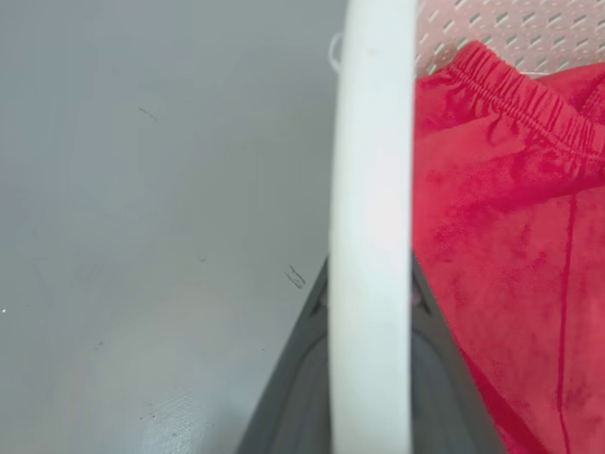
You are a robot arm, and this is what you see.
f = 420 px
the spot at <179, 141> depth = 24.7 centimeters
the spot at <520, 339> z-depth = 11.4 centimeters
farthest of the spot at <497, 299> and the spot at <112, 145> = the spot at <112, 145>
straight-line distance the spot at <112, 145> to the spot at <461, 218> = 20.2 centimeters
